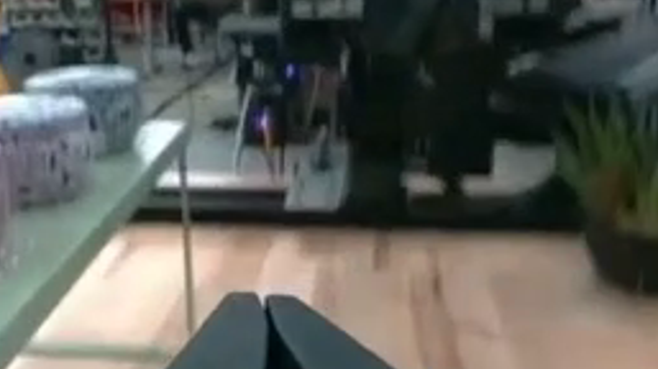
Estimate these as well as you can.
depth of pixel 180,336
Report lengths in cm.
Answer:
45.2 centimeters.
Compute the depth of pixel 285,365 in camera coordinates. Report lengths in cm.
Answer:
8.7 centimeters.
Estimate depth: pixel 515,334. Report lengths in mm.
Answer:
467 millimeters.
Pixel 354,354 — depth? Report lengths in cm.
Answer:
8.7 centimeters.
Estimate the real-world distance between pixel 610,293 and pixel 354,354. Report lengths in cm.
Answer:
45.5 centimeters.
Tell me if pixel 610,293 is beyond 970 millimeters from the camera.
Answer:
No.
